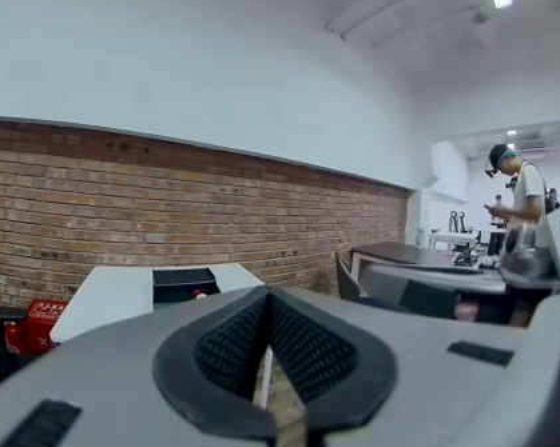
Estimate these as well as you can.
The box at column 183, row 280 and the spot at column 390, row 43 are 10.2ft apart.
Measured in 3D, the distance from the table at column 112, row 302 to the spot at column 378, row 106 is 8.4ft.
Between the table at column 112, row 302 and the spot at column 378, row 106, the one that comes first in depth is the table at column 112, row 302.
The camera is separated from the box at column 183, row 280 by 2.4ft.
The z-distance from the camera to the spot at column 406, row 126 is 7.3ft.
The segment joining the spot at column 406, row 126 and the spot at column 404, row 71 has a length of 3.1ft.
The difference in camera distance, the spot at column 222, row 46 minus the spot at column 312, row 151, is -1.5ft.
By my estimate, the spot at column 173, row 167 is 3.2ft from the camera.
